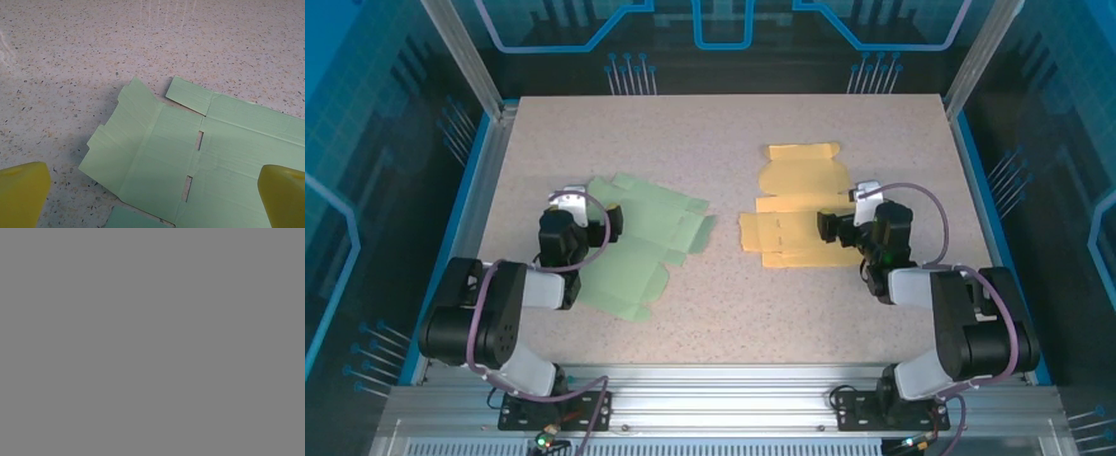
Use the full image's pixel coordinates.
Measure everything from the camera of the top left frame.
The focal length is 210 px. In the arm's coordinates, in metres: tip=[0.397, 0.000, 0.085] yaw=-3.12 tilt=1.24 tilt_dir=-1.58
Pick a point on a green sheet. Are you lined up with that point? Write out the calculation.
Green sheet: at (205, 152)
Going straight down, the gripper lands at: (145, 219)
Offset right in the picture ≈ 0.050 m
Offset up in the picture ≈ 0.053 m
Picture right, in the arm's axes = (cos(yaw), sin(yaw)) = (cos(-3.12), sin(-3.12)) = (-1.000, -0.022)
Picture up, in the arm's axes = (-sin(yaw), cos(yaw)) = (0.022, -1.000)
Move = offset right × picture right + offset up × picture up = 0.050 × (-1.000, -0.022) + 0.053 × (0.022, -1.000) = (-0.049, -0.054) m
Goal = tip + move = (0.397, 0.000) + (-0.049, -0.054) = (0.348, -0.054) m
Distance to move = √((-0.049)² + (-0.054)²) = 0.073 m
Lined up (within 0.02 m)? 0.073 ≥ 0.02, so no
